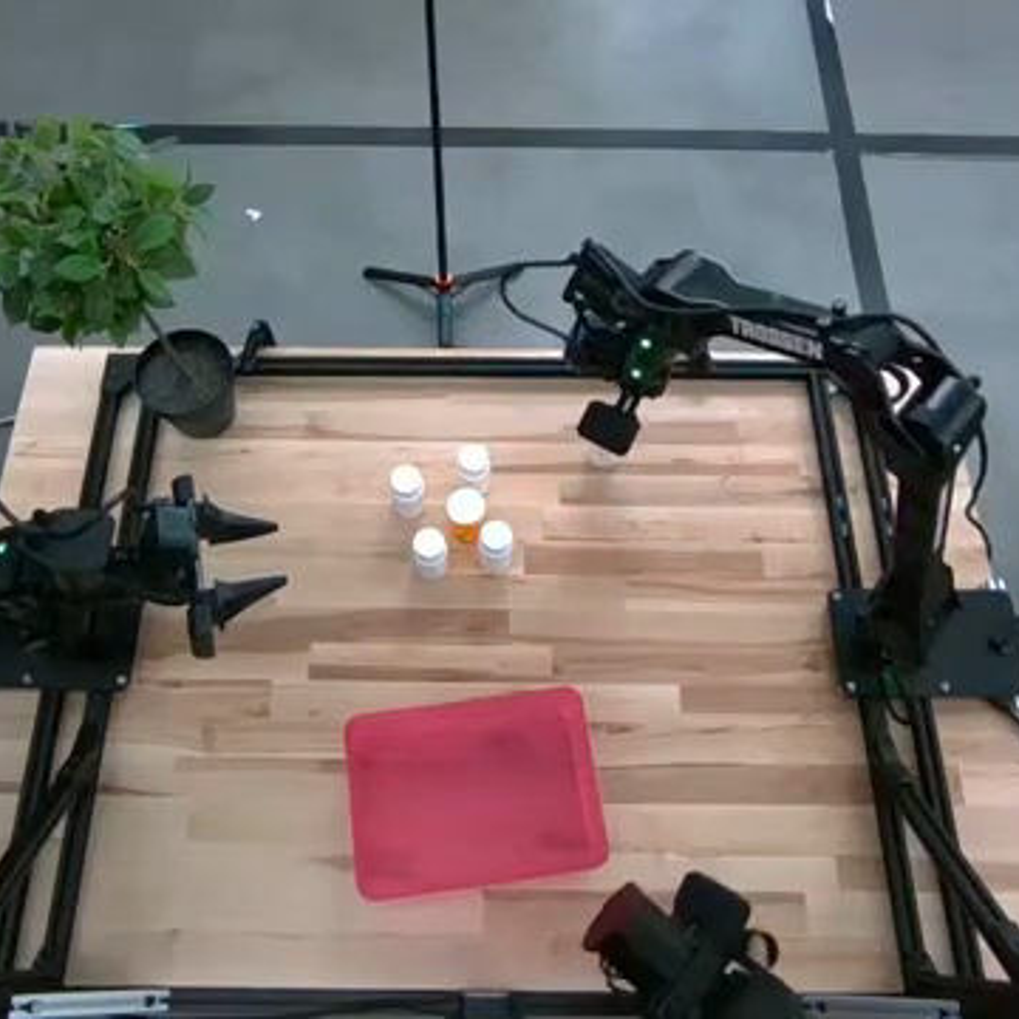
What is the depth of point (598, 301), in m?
0.91
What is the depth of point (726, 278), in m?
0.81
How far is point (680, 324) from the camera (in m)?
0.83
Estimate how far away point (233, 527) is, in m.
0.92
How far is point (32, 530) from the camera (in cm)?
76.3
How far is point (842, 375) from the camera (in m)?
0.74
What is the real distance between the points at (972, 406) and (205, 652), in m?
0.69
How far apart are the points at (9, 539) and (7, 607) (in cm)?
6.2
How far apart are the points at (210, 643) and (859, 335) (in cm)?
61.8
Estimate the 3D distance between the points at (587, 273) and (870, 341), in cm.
29.3
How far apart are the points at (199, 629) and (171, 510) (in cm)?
11.1
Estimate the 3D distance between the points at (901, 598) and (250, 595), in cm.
64.1
